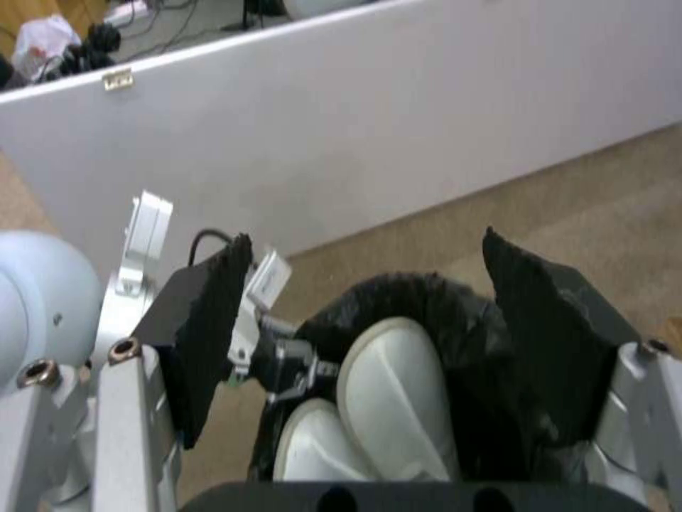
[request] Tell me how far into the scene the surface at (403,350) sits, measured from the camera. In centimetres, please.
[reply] 31.6 cm
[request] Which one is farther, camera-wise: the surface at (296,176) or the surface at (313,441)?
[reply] The surface at (296,176)
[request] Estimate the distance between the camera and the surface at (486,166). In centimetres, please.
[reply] 89.9 cm
